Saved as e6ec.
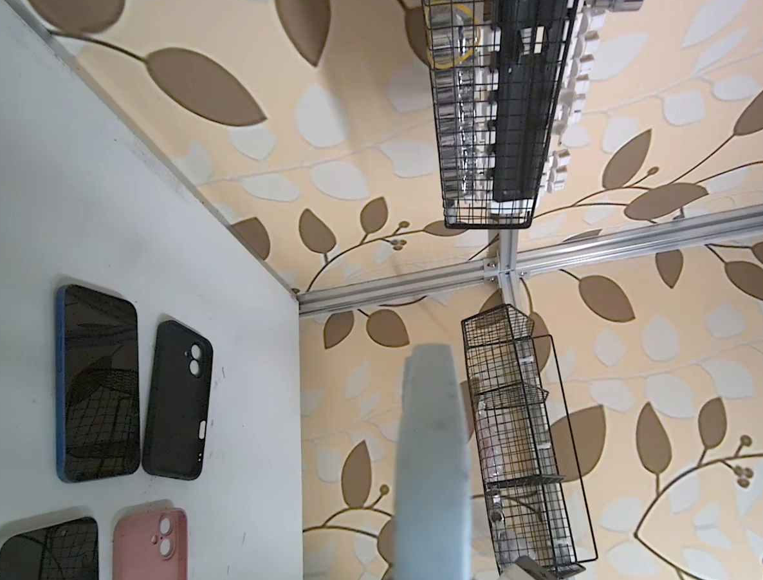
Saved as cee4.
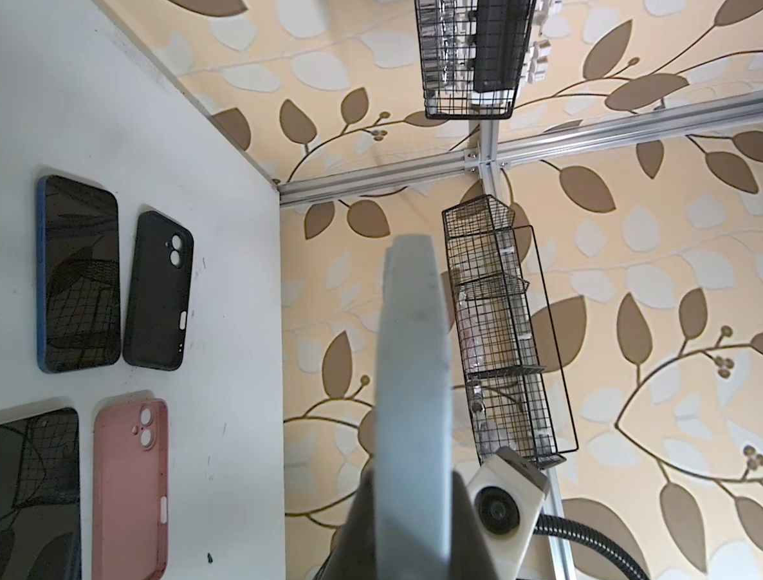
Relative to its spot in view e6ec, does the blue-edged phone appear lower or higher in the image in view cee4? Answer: higher
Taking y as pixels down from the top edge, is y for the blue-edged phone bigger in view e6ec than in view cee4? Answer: yes
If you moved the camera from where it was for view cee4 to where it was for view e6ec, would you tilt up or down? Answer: up
